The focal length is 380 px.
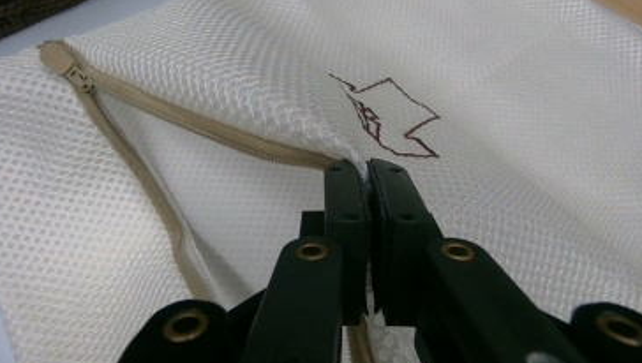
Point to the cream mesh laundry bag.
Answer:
(505, 81)

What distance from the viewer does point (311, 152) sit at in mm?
140

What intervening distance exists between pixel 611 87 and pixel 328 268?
0.868 ft

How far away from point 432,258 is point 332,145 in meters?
0.07

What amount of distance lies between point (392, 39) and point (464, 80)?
52 millimetres

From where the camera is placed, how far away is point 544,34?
0.840 feet

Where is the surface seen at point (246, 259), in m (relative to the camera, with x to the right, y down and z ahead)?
(-0.031, 0.033, 0.160)

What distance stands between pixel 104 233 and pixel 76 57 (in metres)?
0.08

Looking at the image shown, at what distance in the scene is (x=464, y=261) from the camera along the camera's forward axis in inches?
2.70

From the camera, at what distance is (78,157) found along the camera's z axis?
168 mm

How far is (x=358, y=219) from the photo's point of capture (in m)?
0.08

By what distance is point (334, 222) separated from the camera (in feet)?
0.26

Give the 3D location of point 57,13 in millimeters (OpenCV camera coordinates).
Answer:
(-159, -102, 232)

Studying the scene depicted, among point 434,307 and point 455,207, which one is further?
point 455,207

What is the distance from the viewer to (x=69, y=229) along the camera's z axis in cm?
16.4

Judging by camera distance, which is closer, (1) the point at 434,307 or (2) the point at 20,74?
(1) the point at 434,307

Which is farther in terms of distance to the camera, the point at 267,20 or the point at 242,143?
the point at 267,20

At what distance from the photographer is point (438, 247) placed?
2.85 inches
